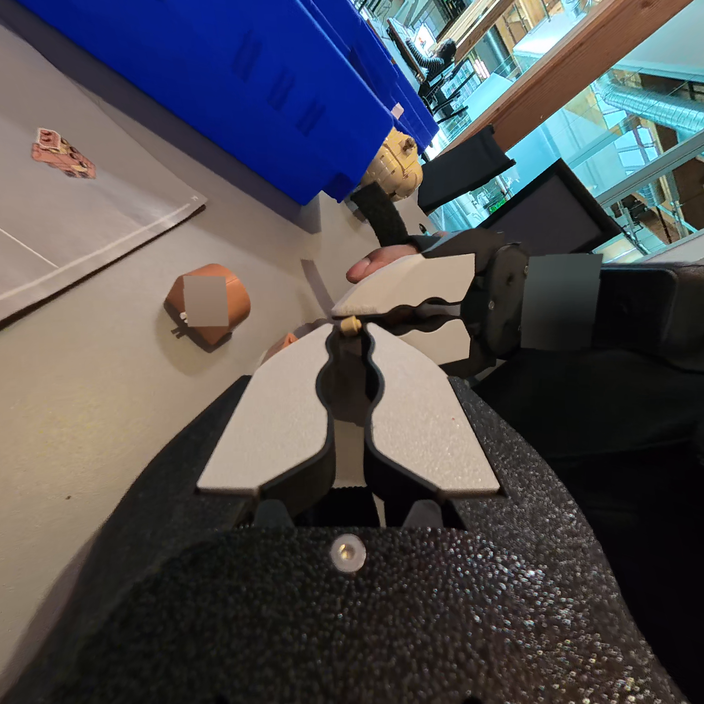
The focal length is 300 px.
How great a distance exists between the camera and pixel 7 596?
8.0 cm

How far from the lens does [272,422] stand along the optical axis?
0.256 feet

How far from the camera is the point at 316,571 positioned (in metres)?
0.05

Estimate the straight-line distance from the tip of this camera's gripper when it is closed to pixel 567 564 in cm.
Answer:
11.0

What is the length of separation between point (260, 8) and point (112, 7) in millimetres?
78

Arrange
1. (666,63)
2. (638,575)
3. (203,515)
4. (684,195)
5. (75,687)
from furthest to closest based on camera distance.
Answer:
1. (684,195)
2. (666,63)
3. (638,575)
4. (203,515)
5. (75,687)

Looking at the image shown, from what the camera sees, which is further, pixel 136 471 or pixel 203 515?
pixel 136 471

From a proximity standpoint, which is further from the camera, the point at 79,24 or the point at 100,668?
the point at 79,24

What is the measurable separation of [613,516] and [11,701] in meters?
0.29

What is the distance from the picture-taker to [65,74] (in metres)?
0.16

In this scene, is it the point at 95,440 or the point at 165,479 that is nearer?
the point at 165,479

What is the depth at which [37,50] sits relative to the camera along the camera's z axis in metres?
0.15

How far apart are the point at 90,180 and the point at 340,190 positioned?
0.560ft

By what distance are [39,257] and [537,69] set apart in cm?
182.0

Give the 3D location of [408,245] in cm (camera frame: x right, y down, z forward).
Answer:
(3.3, -6.3, 17.6)

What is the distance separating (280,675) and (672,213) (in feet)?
21.94

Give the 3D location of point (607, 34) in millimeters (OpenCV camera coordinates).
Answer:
(939, -1165, 1085)

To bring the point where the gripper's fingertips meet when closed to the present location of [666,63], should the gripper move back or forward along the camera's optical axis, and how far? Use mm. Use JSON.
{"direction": "forward", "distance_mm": 2540}

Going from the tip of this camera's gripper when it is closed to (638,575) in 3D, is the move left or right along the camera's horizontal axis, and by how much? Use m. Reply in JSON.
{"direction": "right", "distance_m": 0.180}

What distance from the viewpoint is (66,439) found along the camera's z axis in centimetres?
10.1

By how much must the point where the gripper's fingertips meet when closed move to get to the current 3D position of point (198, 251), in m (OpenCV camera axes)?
(-0.088, -0.047, 0.028)

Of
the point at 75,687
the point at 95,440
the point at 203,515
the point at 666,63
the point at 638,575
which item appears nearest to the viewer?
the point at 75,687

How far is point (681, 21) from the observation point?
2.68m

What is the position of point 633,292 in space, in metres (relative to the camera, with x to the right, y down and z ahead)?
(0.139, -0.029, 0.146)

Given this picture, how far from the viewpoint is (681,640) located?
0.16 meters

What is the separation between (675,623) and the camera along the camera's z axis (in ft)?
0.55
